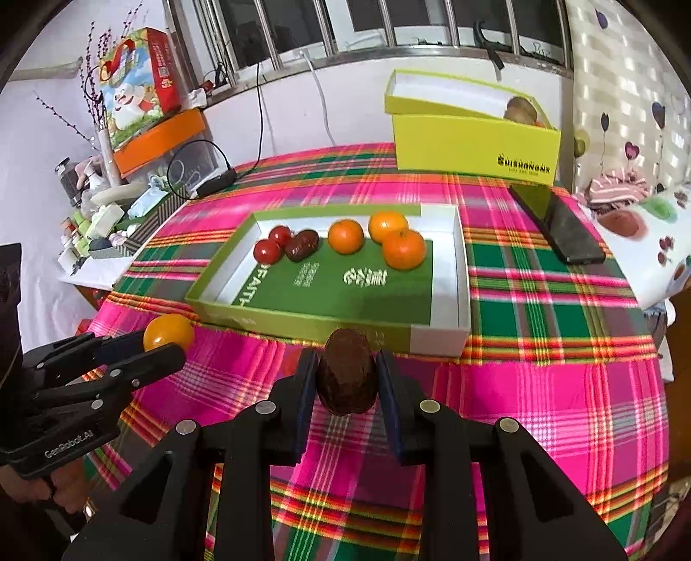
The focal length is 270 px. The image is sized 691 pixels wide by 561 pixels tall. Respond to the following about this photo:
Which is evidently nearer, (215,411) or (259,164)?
(215,411)

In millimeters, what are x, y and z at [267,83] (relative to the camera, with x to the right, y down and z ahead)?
(-189, -513, 496)

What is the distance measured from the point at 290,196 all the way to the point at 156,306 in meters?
0.26

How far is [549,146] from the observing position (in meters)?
0.27

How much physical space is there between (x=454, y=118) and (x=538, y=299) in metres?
0.28

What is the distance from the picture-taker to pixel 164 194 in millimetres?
499

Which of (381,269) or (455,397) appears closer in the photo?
(455,397)

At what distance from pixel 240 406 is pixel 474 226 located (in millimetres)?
294

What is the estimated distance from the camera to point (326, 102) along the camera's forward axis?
0.52 meters

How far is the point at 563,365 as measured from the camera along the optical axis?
0.14 meters

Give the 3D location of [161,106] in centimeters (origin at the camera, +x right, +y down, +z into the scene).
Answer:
(-45.0, -45.3, 42.1)

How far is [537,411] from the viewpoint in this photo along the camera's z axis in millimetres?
131

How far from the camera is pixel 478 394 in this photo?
0.15 metres

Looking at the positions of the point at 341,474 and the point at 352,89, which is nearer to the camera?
the point at 341,474

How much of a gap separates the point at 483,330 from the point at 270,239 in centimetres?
22.8

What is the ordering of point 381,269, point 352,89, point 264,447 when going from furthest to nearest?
point 352,89
point 381,269
point 264,447

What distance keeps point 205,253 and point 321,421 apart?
0.29m

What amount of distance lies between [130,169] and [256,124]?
40.6cm

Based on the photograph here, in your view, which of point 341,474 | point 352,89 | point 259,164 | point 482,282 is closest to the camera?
point 341,474

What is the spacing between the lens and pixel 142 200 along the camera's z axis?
47.2 cm

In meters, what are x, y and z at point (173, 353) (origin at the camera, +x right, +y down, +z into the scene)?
(-0.103, 0.038, 0.134)

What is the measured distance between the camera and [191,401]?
19.0 cm

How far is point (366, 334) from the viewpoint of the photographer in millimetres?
180
